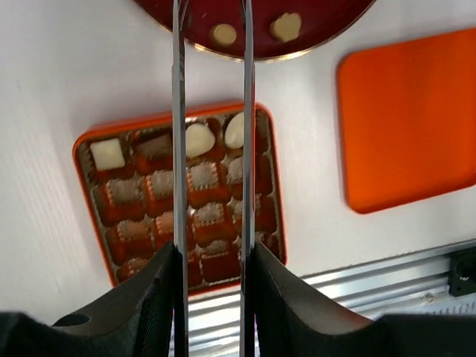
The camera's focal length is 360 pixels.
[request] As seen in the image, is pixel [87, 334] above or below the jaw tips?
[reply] In the image, pixel [87, 334] is below the jaw tips.
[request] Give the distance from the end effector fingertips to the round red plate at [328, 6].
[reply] It measures 0.319m.
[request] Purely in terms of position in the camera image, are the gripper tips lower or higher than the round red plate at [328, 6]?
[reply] The gripper tips are lower in the camera image.
